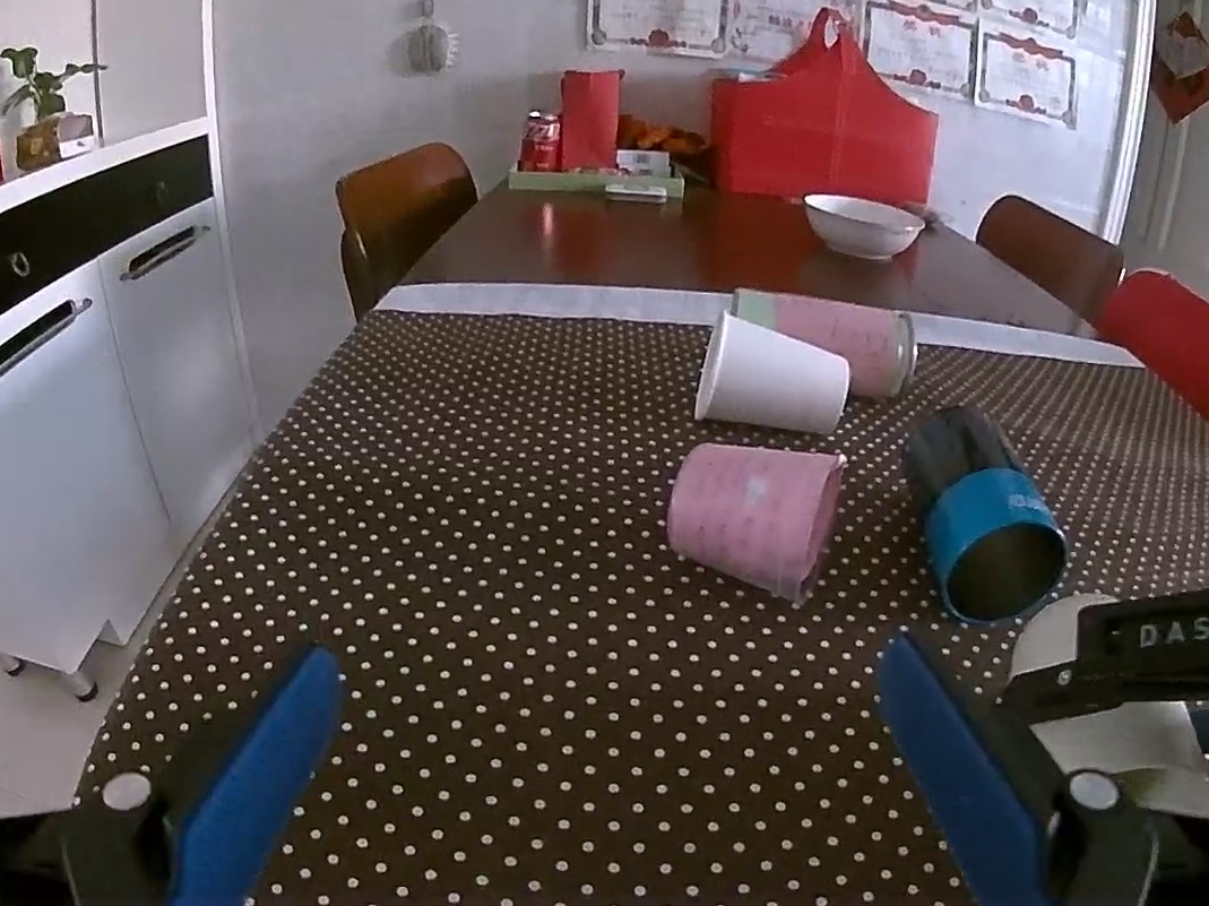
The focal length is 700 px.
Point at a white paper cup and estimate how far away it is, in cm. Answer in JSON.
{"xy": [759, 376], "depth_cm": 42.4}
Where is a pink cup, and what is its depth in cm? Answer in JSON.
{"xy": [753, 514], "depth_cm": 30.0}
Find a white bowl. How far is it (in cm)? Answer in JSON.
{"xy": [860, 227], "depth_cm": 83.6}
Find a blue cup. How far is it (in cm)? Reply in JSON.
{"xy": [998, 550], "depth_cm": 29.6}
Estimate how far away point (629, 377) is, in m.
0.514
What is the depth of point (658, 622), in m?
0.309
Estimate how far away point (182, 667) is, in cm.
25.6
